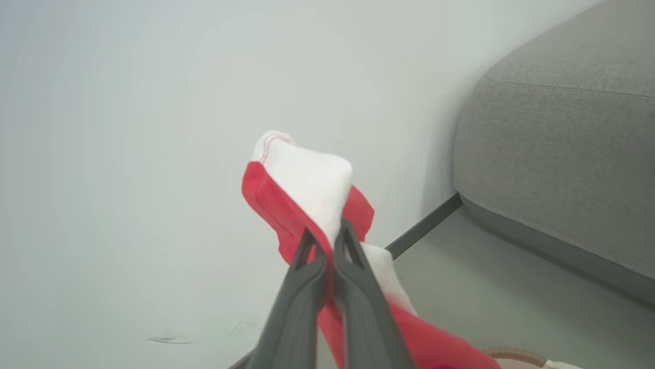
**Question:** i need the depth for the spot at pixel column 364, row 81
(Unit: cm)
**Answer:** 39.0 centimeters

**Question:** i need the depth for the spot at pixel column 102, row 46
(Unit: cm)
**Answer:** 23.2 centimeters

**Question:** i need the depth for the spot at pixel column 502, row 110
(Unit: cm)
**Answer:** 41.4 centimeters

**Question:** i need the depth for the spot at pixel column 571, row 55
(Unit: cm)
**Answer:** 36.9 centimeters

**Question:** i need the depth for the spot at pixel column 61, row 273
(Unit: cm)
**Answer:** 27.4 centimeters

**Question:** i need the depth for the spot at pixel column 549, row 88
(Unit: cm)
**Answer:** 36.3 centimeters

